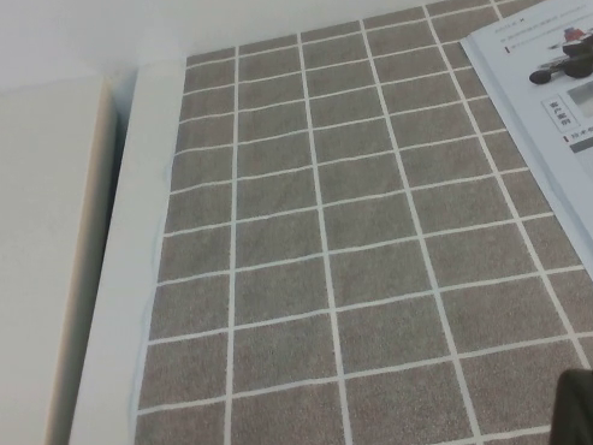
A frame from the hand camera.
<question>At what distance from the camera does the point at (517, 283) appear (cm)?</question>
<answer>I'd estimate 33.3 centimeters.</answer>
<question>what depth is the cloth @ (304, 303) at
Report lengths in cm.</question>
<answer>35.0 centimeters or so.</answer>
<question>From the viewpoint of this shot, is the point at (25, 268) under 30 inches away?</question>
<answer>yes</answer>
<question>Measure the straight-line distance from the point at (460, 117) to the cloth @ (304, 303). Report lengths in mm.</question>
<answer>About 170 millimeters, straight-line.</answer>
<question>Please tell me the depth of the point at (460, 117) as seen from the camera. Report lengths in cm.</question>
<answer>It's roughly 44.4 centimeters from the lens.</answer>
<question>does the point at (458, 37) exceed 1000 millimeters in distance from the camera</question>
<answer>no</answer>
